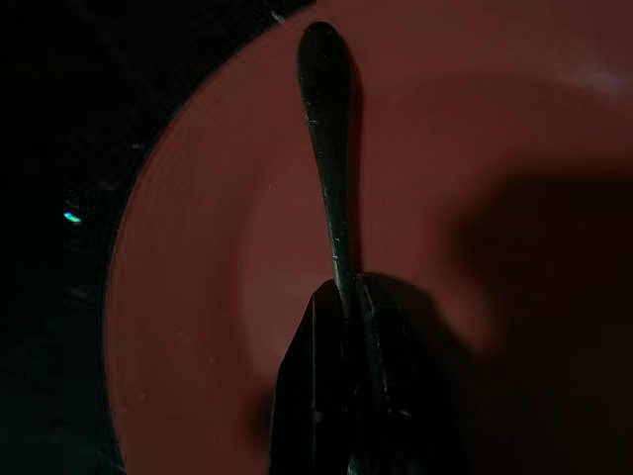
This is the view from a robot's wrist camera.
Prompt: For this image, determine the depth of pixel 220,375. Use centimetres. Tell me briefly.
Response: I'd say 11.3 centimetres.

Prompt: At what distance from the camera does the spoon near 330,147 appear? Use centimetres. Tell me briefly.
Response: The depth is 10.6 centimetres.

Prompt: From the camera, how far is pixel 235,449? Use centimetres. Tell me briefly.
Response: Pixel 235,449 sits about 10.8 centimetres away.

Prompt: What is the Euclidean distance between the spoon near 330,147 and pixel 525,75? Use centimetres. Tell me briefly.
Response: About 6.1 centimetres apart.

